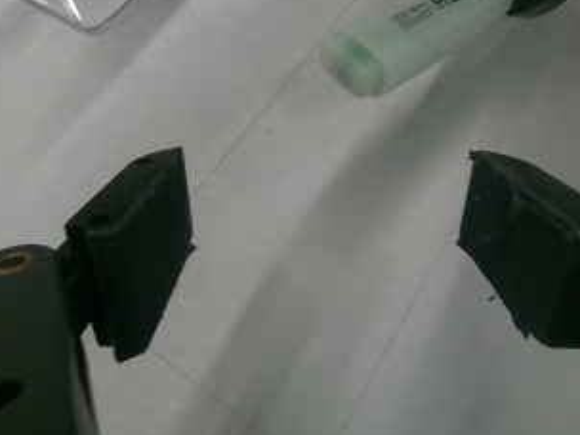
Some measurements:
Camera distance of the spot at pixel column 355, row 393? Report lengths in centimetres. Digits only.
13.3
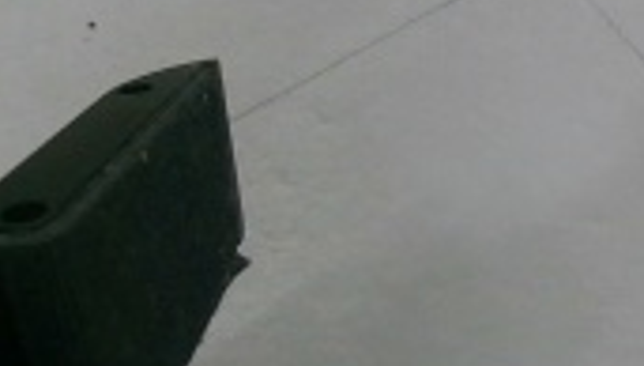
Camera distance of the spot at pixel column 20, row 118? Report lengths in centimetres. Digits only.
14.7
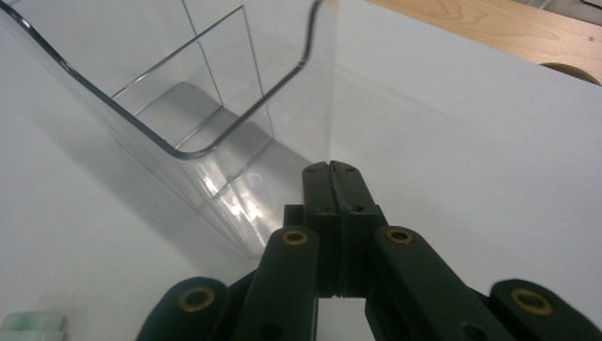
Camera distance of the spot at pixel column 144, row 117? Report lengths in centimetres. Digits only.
19.4
